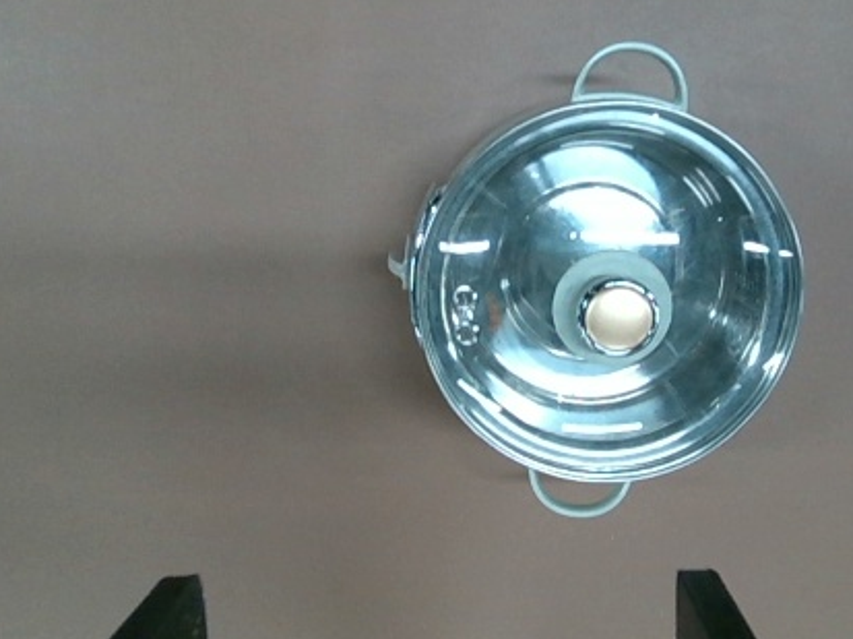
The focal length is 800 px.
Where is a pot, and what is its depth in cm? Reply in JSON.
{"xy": [610, 309], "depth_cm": 44.9}
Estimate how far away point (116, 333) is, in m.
0.64
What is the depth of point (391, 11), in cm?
59.5
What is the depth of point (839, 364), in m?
0.64
